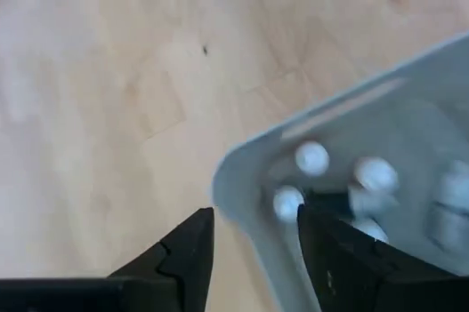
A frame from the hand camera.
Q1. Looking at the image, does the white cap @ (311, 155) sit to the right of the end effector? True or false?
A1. true

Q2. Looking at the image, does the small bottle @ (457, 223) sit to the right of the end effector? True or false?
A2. true

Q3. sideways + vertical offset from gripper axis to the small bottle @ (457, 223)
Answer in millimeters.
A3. right by 117 millimeters, then down by 30 millimeters

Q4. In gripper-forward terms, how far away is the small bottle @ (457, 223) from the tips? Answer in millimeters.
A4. 41 millimeters

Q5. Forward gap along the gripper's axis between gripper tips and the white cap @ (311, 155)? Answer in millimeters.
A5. 64 millimeters

